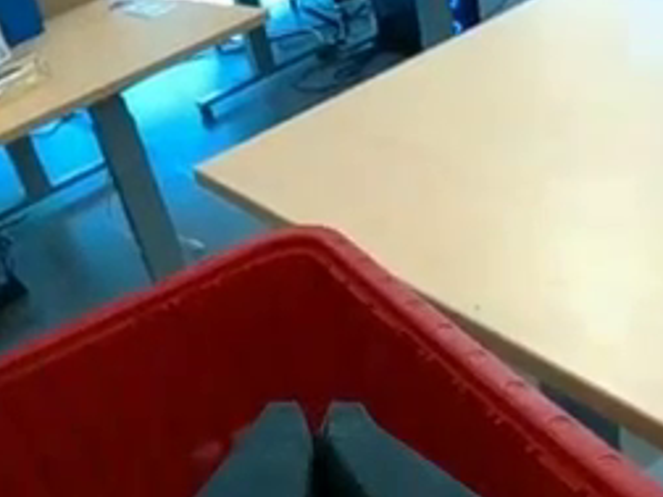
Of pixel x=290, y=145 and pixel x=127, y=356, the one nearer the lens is pixel x=127, y=356.
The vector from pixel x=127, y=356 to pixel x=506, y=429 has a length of 24.0 cm.
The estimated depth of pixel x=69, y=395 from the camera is 51.5 cm.
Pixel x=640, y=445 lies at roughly 66.7 cm from the camera.
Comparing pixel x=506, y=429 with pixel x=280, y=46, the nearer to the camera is pixel x=506, y=429.
